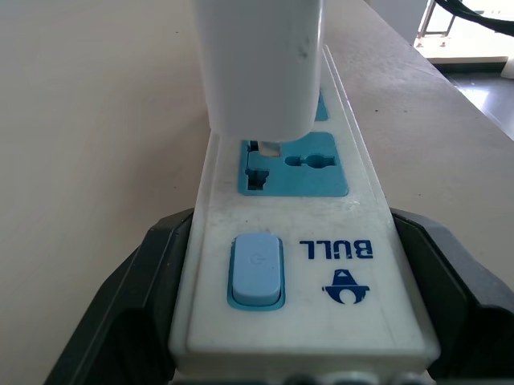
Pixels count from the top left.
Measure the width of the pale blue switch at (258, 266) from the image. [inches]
0.4 inches
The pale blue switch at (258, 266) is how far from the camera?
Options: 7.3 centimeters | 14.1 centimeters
7.3 centimeters
